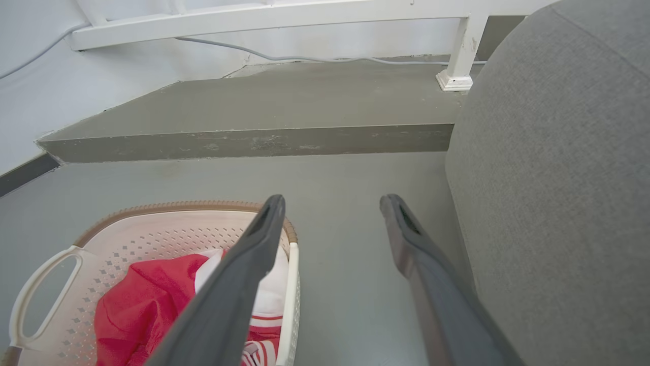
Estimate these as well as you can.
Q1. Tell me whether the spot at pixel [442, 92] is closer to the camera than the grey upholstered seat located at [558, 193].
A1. no

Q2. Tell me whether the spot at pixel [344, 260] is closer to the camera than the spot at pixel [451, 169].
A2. no

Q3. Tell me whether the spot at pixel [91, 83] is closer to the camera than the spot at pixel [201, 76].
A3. yes

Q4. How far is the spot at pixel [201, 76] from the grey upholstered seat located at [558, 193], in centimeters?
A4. 87.4

